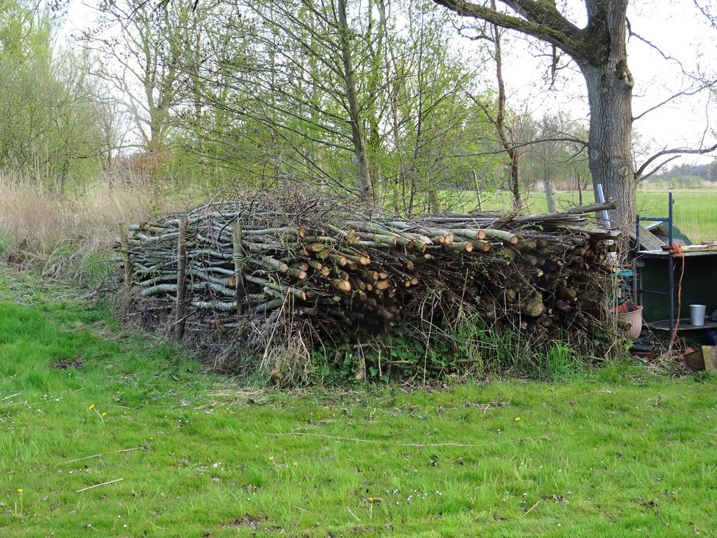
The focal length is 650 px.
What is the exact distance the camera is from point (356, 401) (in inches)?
253

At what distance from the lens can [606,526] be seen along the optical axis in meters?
3.72

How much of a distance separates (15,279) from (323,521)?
1022 cm

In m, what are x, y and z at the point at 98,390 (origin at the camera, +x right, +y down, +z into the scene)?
(-2.70, 1.26, 6.73)

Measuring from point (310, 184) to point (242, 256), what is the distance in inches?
85.2

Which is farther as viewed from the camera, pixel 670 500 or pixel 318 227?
pixel 318 227

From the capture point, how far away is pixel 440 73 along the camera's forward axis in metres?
11.8

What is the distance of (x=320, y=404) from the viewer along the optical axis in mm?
6332

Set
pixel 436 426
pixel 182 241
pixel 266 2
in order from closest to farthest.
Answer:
pixel 436 426, pixel 182 241, pixel 266 2

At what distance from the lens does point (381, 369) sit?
721cm

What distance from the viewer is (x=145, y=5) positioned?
9570 mm

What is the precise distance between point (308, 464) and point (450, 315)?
322 centimetres

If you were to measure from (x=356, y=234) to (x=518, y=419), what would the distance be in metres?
2.65

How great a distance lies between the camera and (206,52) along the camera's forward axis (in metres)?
11.3

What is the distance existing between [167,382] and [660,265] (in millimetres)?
6901

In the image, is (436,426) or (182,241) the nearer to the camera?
(436,426)

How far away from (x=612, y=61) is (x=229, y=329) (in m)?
8.05

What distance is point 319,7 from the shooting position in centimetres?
1094

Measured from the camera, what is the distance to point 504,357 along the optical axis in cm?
761

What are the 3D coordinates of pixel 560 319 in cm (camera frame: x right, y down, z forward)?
(250, 63, 803)

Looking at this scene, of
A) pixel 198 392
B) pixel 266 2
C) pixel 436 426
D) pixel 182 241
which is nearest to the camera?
pixel 436 426

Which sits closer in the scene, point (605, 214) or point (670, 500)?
point (670, 500)

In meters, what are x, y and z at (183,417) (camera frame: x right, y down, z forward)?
(-1.60, 1.35, 5.92)
